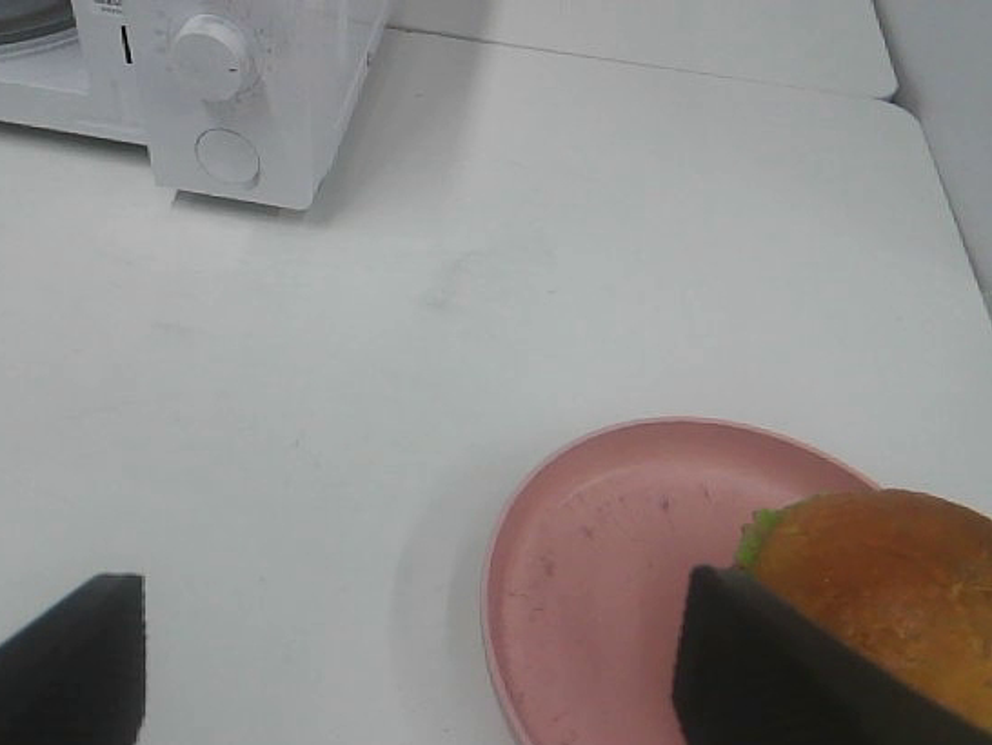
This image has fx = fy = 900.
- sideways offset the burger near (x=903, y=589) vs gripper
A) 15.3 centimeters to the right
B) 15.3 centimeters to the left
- A
